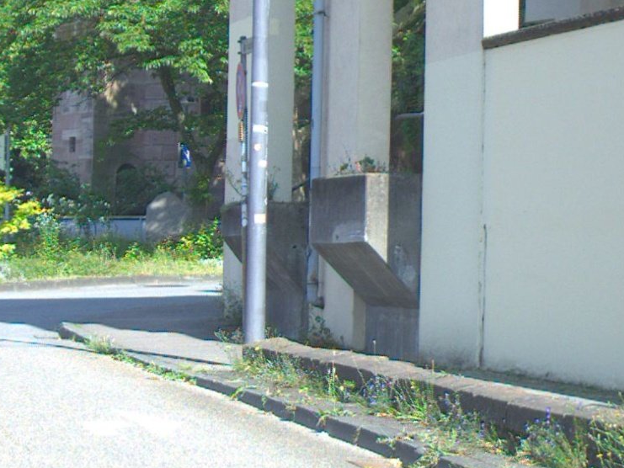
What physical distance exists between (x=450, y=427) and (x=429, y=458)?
1.33m

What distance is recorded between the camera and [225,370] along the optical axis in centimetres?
2469

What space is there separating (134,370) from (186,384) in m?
1.92

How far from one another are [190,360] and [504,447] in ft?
33.3

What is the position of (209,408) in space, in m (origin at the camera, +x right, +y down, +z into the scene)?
(-0.75, 1.26, 21.00)

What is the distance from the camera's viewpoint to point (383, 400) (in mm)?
19850

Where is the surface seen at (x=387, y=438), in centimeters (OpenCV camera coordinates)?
(47, 126, 1804)

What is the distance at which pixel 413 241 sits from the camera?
25.9 metres

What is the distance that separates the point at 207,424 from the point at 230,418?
1.71 ft

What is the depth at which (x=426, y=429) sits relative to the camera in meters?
18.4

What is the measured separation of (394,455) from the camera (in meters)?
17.7

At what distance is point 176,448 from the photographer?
708 inches

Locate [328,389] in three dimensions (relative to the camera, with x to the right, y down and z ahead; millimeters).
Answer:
(128, 1165, 21823)

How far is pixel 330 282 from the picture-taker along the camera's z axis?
29385 mm

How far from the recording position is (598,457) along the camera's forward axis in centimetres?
1481

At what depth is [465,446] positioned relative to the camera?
53.4ft
